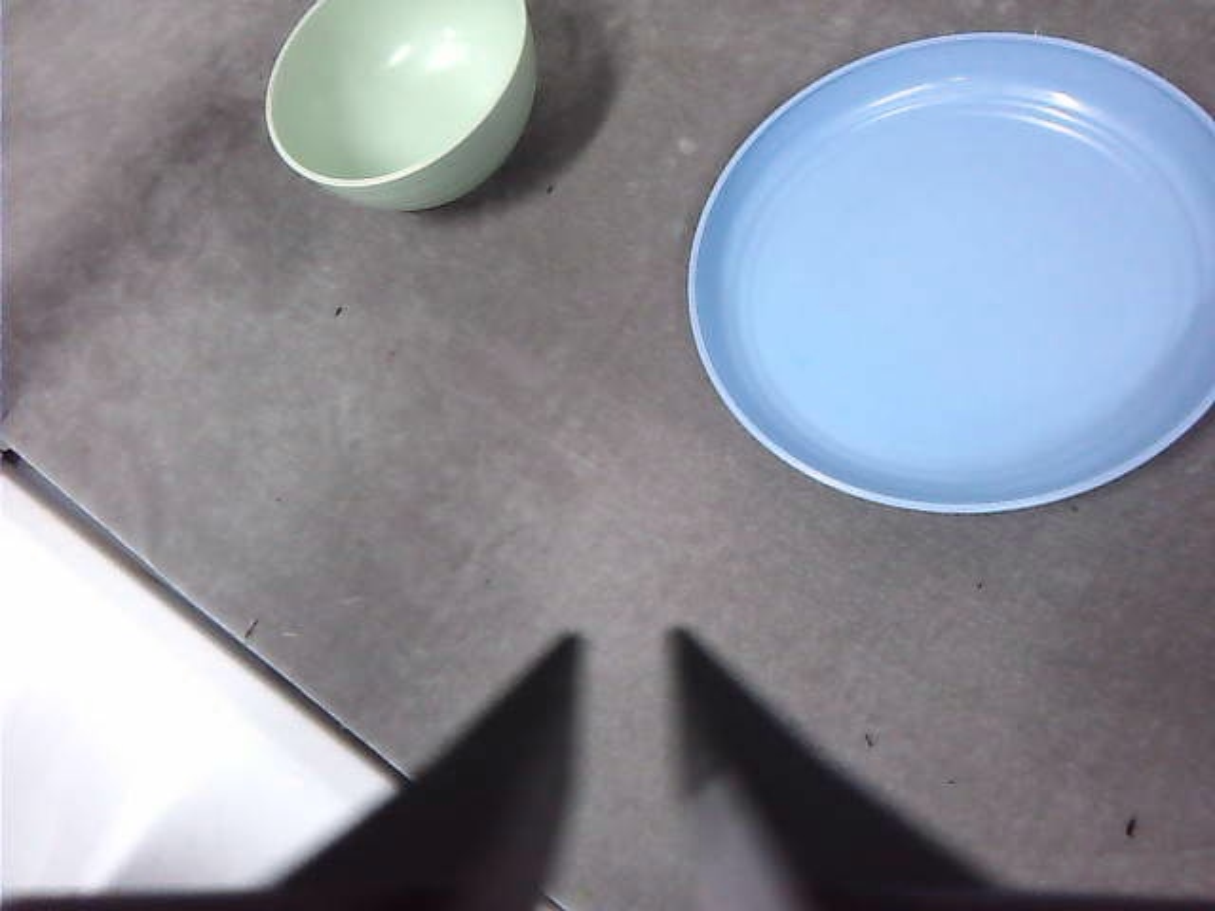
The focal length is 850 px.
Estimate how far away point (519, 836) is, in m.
0.08
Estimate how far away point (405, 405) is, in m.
0.40
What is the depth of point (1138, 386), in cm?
30.2
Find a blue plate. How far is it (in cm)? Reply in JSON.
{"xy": [959, 266], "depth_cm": 34.2}
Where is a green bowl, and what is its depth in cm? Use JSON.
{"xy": [403, 95], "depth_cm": 44.9}
